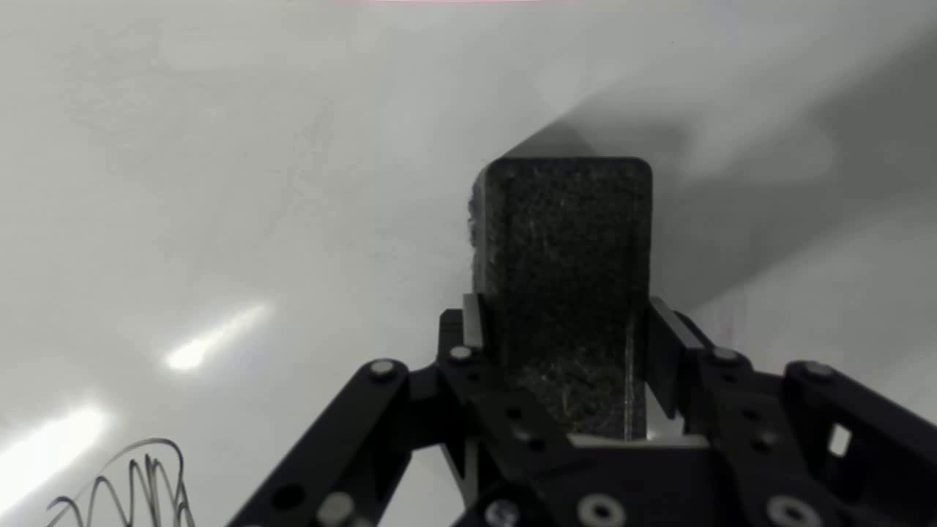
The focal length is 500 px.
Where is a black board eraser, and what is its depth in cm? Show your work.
Pixel: (567, 234)
Opposite edges: (482, 298), (647, 298)
Span in pixels = 647 - 482 = 165 px
Actual span ≈ 4.9 cm
Distance from the camera = focal length × actual span / span in pixels = 500 × 4.9 / 165 = 14.8 cm
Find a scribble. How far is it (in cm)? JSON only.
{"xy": [150, 483], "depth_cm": 17.9}
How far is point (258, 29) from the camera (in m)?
0.164
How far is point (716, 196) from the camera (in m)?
0.176
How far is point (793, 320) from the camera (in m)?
0.182
